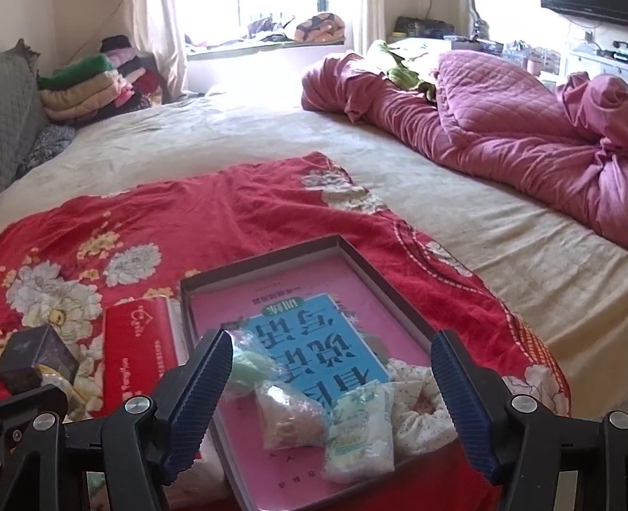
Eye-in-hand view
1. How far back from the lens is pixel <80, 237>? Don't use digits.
Fifty-nine centimetres
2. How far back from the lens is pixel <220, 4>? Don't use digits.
Two hundred eighty-one centimetres
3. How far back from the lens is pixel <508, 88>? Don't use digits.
Eighty-one centimetres
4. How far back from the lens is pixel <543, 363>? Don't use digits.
Thirty centimetres
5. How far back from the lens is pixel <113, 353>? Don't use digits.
Twenty-six centimetres
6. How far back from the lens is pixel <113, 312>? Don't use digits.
Thirty centimetres
